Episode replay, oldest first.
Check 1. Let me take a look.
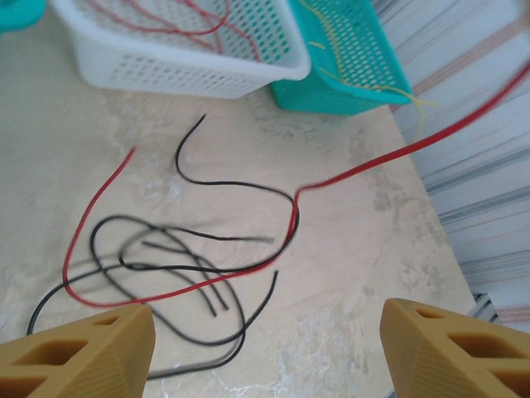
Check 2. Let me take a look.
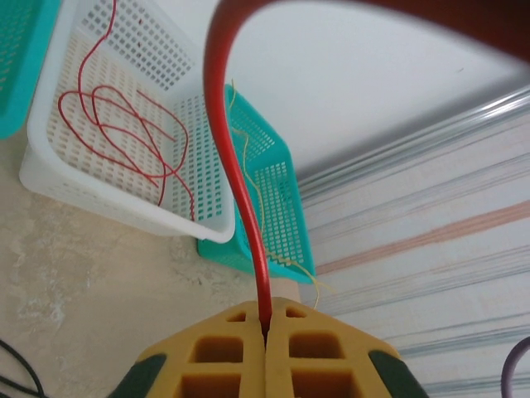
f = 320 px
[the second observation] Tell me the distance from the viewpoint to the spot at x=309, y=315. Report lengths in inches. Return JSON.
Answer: {"answer_in": 3.1}
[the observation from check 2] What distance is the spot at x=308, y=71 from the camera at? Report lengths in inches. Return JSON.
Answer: {"answer_in": 27.2}
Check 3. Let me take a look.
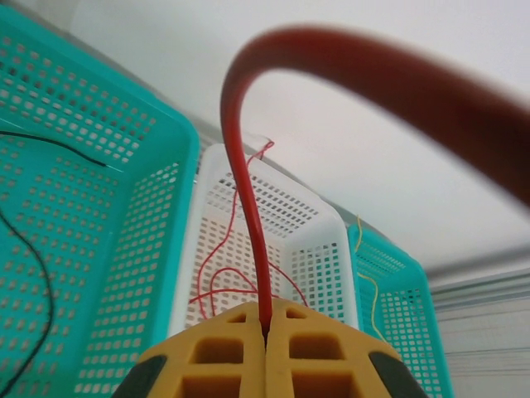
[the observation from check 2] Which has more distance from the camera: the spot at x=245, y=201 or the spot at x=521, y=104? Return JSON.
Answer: {"answer": "spot at x=521, y=104"}
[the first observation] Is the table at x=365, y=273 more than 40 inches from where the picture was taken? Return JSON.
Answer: {"answer": false}
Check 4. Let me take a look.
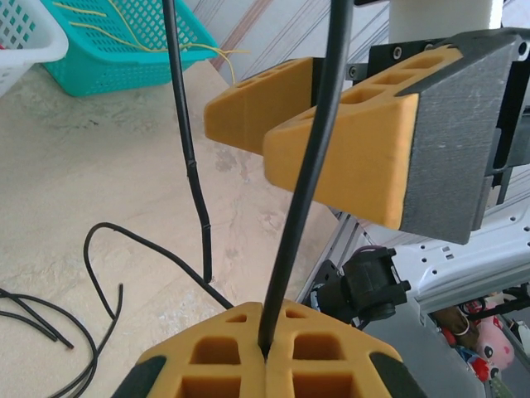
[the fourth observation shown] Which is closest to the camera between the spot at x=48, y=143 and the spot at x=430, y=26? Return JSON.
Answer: {"answer": "spot at x=430, y=26"}
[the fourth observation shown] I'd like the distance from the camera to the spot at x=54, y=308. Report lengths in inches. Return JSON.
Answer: {"answer_in": 11.1}
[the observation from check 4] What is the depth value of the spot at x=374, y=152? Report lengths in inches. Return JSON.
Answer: {"answer_in": 3.1}
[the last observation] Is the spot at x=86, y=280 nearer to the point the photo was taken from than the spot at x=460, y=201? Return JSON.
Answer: {"answer": false}
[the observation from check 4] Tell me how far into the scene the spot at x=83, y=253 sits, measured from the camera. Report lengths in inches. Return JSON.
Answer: {"answer_in": 12.9}
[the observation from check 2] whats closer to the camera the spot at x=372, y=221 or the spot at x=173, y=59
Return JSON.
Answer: {"answer": "spot at x=173, y=59"}
